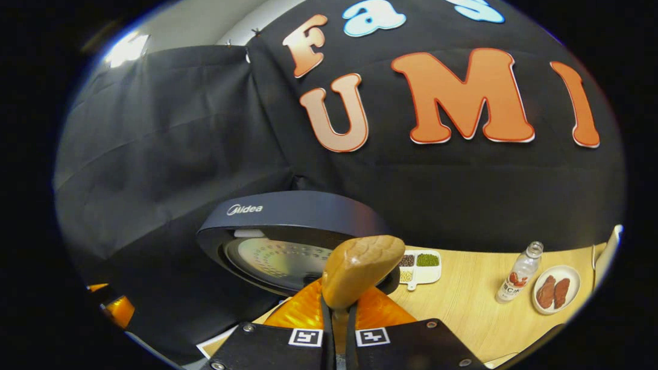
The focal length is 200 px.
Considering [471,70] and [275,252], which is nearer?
[275,252]

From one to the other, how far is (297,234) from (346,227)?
3.4cm

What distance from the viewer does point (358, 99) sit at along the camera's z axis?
0.64m

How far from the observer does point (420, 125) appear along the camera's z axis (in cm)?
52.9

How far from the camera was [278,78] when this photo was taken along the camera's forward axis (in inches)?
34.50

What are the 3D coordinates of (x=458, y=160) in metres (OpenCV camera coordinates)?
(0.392, -0.087, 0.492)

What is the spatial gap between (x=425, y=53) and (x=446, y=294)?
784 mm

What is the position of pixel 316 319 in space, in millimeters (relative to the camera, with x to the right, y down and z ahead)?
(-7, 77, 76)

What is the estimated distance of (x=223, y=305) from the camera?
24.28 inches

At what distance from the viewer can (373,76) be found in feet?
1.82

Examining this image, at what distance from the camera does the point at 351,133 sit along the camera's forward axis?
2.402 ft

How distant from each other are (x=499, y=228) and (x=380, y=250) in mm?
668

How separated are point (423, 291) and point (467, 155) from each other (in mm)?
466

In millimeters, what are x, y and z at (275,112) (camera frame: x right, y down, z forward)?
(-297, -459, 987)

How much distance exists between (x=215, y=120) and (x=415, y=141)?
35.08 inches

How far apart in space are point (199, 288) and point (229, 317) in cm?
24.4

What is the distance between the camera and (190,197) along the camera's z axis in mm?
632

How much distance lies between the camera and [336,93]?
690 millimetres

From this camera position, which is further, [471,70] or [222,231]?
[471,70]

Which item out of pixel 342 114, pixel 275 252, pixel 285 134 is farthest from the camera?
pixel 285 134

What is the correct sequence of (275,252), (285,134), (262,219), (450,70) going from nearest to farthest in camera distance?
(262,219), (275,252), (450,70), (285,134)

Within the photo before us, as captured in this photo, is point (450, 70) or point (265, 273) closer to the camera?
point (265, 273)

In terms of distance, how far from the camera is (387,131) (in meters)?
0.62
